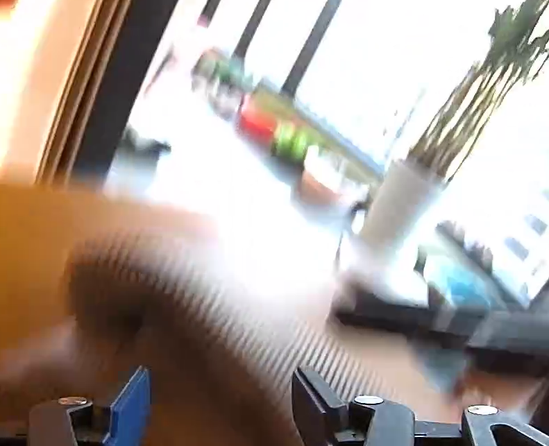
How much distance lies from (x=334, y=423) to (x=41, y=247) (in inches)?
11.57

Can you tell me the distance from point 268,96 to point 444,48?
115.9cm

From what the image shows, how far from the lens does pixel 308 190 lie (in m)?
2.404

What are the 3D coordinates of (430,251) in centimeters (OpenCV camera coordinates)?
(66.5, 11.5, 213.1)

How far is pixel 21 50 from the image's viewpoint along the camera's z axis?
746 mm

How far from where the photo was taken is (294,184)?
245.6cm

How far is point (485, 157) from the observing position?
7.087 feet

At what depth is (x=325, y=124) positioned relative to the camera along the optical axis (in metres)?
2.893

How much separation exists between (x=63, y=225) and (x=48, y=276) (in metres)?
0.065

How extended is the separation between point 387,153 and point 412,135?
7.07 inches

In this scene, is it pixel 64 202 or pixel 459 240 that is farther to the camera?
pixel 459 240

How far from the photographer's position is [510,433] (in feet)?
0.277

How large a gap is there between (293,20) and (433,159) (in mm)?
1751

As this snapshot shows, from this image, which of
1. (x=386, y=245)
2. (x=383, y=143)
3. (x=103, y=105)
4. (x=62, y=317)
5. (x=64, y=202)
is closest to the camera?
(x=62, y=317)

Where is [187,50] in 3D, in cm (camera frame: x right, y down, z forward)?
(-59.5, -122.1, 348.1)

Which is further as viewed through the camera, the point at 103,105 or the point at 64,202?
the point at 103,105

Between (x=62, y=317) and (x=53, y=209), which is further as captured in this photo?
(x=53, y=209)

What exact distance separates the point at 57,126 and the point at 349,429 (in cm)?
112.3

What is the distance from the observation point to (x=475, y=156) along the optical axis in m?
2.126

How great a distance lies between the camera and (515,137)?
2.045 m

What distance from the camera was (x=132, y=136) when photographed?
1.847m

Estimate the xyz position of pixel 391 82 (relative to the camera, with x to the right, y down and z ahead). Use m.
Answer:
(0.641, -0.755, 2.680)

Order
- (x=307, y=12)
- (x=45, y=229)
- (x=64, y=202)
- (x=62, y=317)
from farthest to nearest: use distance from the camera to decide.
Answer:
(x=307, y=12) → (x=64, y=202) → (x=45, y=229) → (x=62, y=317)
